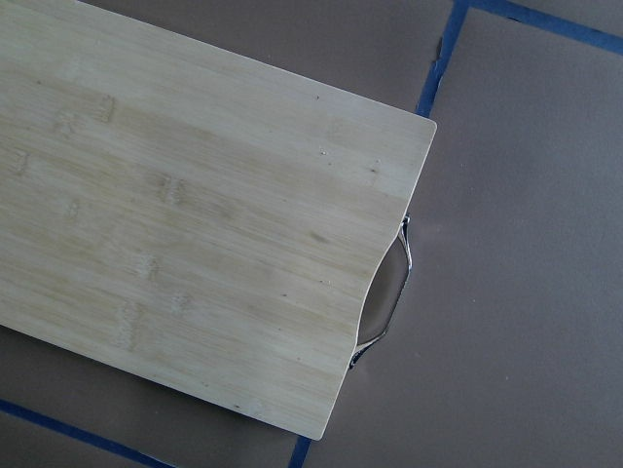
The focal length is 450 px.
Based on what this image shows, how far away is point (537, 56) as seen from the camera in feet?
0.997

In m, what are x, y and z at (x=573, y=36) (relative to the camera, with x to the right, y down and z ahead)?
(0.175, -0.132, 0.301)

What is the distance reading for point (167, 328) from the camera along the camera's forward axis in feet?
1.063

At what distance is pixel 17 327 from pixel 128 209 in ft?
0.409

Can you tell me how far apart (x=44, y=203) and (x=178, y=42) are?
0.149 metres

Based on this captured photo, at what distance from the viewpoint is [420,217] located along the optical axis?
318 mm

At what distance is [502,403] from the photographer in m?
0.328

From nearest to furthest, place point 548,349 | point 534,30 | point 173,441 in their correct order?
1. point 534,30
2. point 548,349
3. point 173,441

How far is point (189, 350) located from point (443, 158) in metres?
0.226

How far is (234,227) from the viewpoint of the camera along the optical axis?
0.314m

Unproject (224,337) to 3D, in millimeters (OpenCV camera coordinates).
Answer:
(-63, 75, 322)

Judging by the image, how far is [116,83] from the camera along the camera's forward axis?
0.312 m

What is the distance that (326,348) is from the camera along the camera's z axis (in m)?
0.320

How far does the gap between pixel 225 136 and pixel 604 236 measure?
27.2 cm

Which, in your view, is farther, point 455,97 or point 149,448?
point 149,448

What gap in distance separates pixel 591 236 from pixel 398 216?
0.136 meters

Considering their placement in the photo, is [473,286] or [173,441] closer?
[473,286]

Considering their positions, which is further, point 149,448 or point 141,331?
point 149,448

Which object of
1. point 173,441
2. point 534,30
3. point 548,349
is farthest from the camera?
point 173,441

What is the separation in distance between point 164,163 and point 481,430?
299mm

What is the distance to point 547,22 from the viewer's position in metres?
0.301

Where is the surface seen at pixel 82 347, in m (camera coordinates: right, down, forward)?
(-0.169, 0.084, 0.330)

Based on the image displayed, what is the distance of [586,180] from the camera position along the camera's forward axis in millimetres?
310
